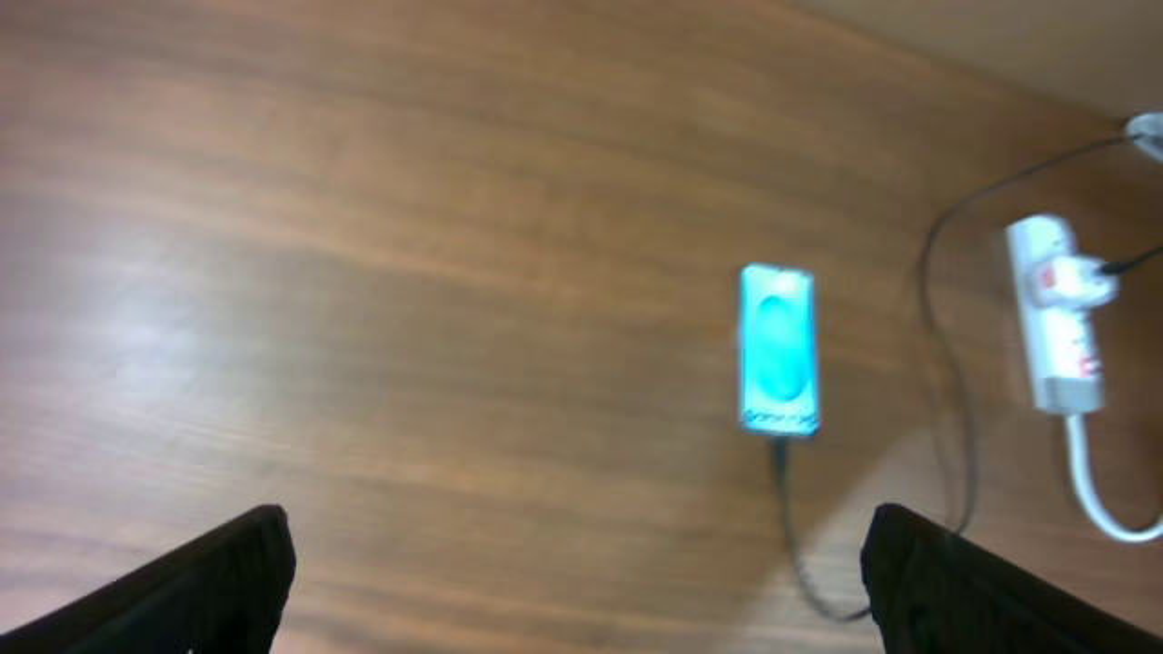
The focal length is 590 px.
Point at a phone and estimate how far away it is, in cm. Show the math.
Position in the image: (776, 289)
Edge pixels: (779, 267), (779, 435)
Size in the image = 435 - 267 = 168 px
Physical size ≈ 14.8 cm
Depth = focal length × physical size / size in the image = 590 × 14.8 / 168 = 52.0 cm
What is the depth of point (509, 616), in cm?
39.8
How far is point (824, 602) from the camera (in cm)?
46.2
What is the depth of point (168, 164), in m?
0.412
